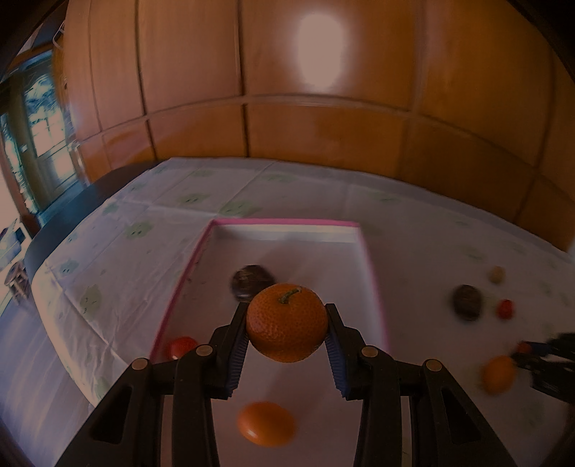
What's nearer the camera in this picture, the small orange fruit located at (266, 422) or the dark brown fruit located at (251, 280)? The small orange fruit.
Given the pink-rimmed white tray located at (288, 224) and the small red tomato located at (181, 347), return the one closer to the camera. The small red tomato.
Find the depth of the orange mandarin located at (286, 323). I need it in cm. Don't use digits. Nine centimetres.
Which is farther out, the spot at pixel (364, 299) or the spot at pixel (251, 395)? The spot at pixel (364, 299).
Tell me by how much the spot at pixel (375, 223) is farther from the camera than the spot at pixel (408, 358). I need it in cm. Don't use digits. Fifteen centimetres.
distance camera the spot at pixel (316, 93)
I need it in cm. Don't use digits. Thirty-eight centimetres.
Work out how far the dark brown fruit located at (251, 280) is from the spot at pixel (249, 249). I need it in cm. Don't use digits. Seven centimetres.
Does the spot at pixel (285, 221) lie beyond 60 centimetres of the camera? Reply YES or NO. NO.
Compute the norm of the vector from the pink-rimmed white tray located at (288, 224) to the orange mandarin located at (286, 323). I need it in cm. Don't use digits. Nineteen centimetres.
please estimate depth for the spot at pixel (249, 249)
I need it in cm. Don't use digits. Twenty-seven centimetres.
